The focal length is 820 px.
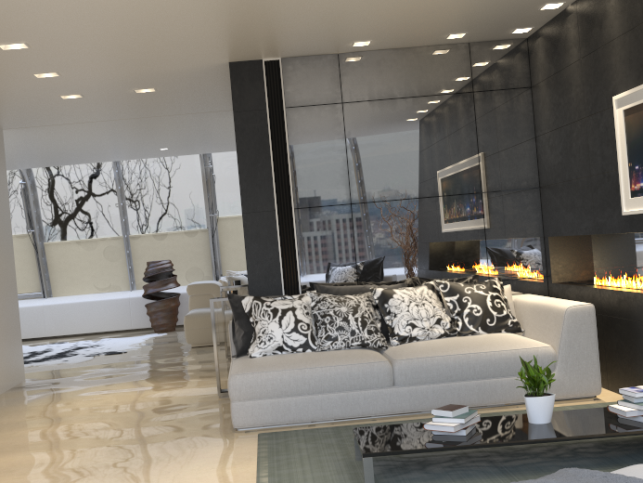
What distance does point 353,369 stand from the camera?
18.9ft

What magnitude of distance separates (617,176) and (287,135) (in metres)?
2.72

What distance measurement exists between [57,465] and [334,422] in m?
1.89

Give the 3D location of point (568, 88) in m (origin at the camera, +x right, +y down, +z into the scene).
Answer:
(1.90, -1.18, 6.54)

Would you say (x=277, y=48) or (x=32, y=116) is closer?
(x=277, y=48)

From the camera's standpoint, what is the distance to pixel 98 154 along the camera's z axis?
1222cm

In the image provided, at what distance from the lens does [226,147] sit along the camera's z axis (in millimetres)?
12777

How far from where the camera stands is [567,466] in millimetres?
4316

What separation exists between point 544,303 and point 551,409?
192 centimetres

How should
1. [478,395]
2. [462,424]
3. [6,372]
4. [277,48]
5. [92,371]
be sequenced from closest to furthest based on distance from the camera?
[462,424], [478,395], [277,48], [6,372], [92,371]

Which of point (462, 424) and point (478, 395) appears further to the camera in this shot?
point (478, 395)

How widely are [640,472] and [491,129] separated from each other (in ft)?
16.1

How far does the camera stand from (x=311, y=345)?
6258 millimetres

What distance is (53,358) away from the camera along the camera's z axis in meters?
11.2

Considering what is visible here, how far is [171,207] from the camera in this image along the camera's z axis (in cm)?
1470

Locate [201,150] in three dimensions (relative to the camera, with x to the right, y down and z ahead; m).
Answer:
(-1.88, -1.43, 12.82)

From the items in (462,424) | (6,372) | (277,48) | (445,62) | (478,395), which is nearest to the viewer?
(462,424)

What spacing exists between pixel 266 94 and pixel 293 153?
0.56 m

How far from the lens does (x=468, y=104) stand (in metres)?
7.28

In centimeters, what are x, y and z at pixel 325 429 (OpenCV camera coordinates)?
(2, 127, 557)

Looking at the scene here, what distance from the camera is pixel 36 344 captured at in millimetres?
13674

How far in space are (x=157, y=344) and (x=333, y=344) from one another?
645cm

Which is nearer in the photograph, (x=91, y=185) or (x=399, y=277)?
(x=399, y=277)
